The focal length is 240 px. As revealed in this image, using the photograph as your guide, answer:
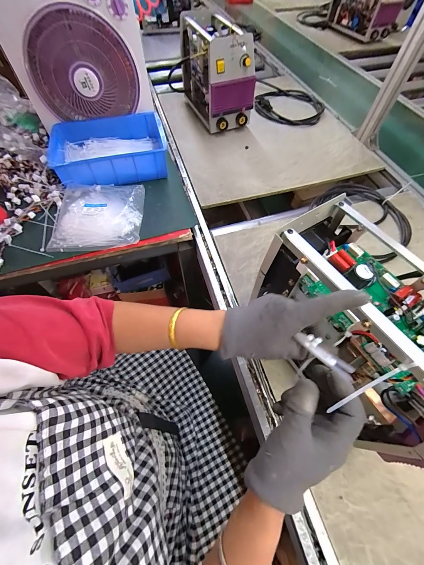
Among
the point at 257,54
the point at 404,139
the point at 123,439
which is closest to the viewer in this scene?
the point at 123,439

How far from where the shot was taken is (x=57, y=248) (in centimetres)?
55.8

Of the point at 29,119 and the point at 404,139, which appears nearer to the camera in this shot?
the point at 29,119

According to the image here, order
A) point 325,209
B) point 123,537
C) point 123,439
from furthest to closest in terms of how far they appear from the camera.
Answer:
point 325,209 → point 123,439 → point 123,537

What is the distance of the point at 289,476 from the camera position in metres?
0.24

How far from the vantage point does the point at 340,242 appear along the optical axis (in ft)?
1.18

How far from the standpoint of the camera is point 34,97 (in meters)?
0.63

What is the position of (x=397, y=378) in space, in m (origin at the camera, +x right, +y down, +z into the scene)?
(0.198, 0.102, 0.258)

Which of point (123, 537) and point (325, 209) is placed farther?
point (325, 209)

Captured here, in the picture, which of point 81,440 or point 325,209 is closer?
point 81,440

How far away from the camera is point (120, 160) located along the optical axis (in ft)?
2.00

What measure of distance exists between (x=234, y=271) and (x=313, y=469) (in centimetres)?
39.0

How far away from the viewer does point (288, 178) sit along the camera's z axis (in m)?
0.74

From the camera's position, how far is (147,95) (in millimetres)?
882

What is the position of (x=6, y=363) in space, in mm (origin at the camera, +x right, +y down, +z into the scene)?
(-183, 72, 215)

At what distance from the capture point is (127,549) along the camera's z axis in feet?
0.78

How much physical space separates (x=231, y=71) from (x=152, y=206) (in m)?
0.48

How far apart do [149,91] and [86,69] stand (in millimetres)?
339

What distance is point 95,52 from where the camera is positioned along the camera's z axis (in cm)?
59.1

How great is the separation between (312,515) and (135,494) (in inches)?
10.19

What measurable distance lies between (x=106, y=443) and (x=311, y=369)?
259 mm

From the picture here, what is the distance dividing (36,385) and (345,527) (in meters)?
0.45

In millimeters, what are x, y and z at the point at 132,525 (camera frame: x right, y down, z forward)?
(-86, 262, 261)
